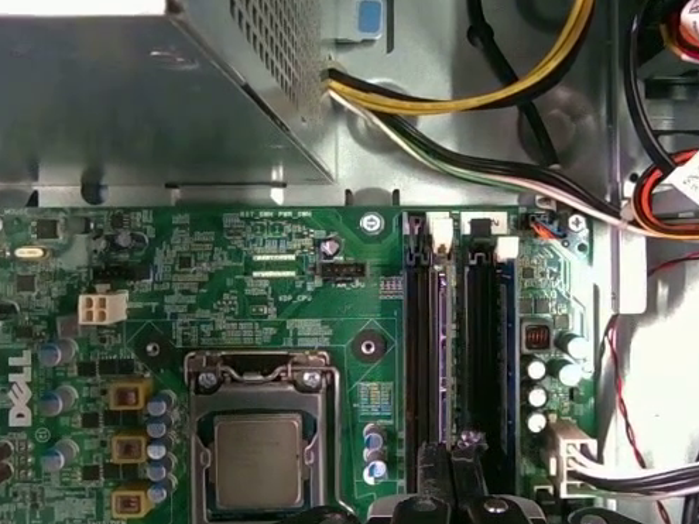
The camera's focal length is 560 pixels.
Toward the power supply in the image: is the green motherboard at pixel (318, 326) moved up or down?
up
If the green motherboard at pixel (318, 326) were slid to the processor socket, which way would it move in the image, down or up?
down
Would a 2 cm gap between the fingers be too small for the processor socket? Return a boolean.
true
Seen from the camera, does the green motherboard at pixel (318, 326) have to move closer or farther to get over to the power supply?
closer
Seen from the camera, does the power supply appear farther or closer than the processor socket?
closer
